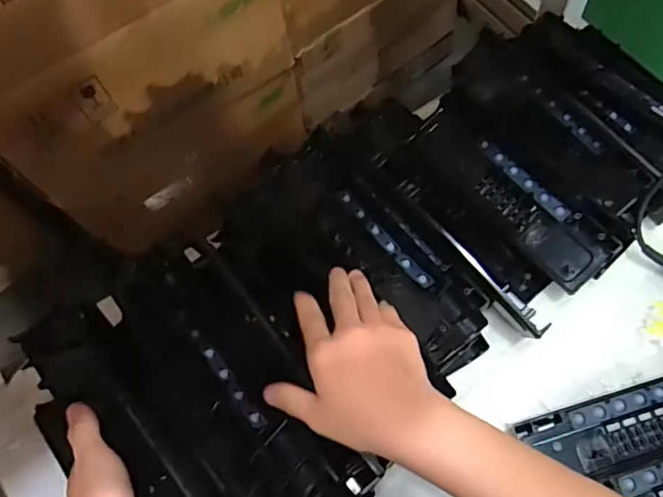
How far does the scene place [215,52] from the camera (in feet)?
3.567

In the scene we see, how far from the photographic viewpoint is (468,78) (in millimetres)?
637

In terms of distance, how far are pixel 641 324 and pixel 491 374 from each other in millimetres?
172

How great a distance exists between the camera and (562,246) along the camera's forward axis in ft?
1.767

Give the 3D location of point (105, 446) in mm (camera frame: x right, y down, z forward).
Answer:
(-150, 136, 396)

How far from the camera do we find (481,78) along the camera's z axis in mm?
621

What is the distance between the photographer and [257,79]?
1207 mm

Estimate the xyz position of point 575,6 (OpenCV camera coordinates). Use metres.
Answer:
(0.292, -0.285, 0.640)

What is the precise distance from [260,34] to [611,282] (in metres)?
0.842

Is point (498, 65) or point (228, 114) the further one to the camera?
point (228, 114)

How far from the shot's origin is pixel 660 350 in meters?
0.527

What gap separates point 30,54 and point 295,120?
24.37 inches

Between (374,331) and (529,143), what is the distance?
0.330 metres

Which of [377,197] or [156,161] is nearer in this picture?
[377,197]

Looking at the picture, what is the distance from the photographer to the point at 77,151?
41.80 inches

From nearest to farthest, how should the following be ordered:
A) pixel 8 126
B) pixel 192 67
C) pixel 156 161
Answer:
1. pixel 8 126
2. pixel 192 67
3. pixel 156 161

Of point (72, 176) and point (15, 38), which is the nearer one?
point (15, 38)

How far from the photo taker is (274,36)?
45.72 inches

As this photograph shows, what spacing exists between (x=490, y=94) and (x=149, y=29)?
61.7 centimetres

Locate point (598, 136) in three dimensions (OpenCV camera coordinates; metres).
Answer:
(0.278, -0.116, 0.551)

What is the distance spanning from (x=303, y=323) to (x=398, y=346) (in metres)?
0.085

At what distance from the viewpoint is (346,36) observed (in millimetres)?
1344

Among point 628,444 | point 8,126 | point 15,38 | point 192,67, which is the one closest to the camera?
point 628,444
